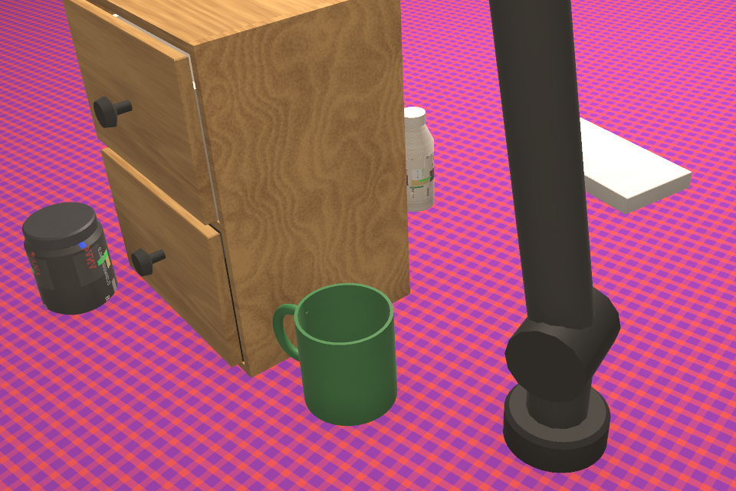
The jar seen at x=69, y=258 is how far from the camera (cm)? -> Estimated at 86 centimetres.
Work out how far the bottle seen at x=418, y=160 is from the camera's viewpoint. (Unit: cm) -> About 100 centimetres from the camera.
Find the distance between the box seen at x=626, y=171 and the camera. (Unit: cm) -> Its depth is about 105 centimetres.
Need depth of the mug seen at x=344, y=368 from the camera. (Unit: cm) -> Depth: 71 centimetres.
